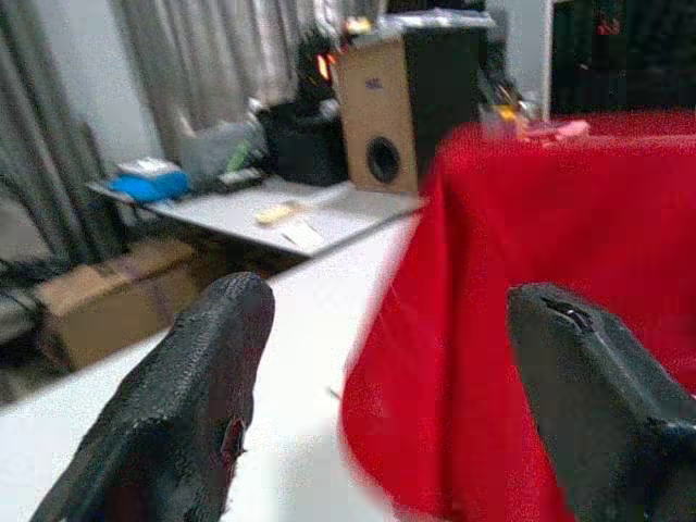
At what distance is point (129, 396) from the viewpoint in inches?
2.44

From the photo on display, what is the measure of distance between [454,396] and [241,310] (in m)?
0.147

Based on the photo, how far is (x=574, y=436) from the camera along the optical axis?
0.243ft

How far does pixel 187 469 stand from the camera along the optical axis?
0.062 metres

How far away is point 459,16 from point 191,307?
118.1 cm

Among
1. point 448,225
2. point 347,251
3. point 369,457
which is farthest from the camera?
point 347,251

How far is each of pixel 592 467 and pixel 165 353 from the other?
6.9cm

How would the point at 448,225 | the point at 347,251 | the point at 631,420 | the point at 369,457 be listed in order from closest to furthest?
the point at 631,420 < the point at 448,225 < the point at 369,457 < the point at 347,251

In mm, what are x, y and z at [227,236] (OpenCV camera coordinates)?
(-242, -56, 877)

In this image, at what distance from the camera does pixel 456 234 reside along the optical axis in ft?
0.569

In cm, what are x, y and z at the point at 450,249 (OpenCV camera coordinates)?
(4.0, -0.6, 17.8)

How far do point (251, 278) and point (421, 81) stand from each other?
35.28 inches

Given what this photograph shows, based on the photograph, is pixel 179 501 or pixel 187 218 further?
pixel 187 218

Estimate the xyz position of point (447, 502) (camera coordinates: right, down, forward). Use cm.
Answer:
(4.9, 12.0, 22.3)

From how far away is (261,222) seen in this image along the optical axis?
2.926 feet

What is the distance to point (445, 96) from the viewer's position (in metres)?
0.952

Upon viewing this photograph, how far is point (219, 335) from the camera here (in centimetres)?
7.2

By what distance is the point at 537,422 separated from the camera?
0.088 metres

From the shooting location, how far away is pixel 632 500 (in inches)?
2.44

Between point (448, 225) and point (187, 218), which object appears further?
point (187, 218)

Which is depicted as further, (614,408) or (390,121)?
(390,121)

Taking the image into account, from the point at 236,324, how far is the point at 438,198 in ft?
0.364

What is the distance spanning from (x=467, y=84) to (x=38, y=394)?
3.165ft
